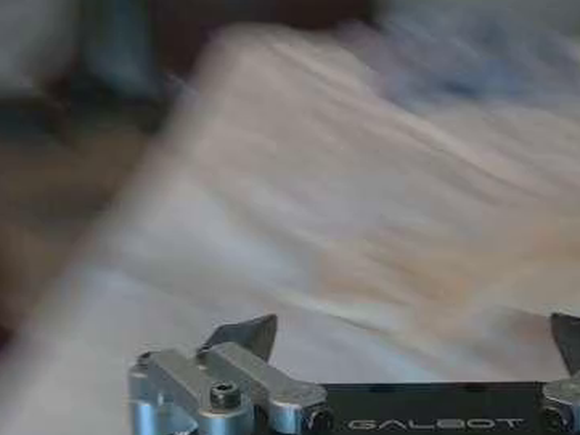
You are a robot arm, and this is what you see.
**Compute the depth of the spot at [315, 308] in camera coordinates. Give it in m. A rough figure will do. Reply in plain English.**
Looks like 0.5 m.

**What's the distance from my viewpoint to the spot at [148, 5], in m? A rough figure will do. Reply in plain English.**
The depth is 2.9 m.

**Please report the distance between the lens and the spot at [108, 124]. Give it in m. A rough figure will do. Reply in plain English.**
Roughly 3.2 m from the viewpoint.

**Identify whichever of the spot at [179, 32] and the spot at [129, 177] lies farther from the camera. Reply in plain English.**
The spot at [179, 32].

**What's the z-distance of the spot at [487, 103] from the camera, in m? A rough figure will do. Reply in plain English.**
1.0 m from the camera.

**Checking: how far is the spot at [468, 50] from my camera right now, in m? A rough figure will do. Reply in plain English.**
Close to 1.0 m.

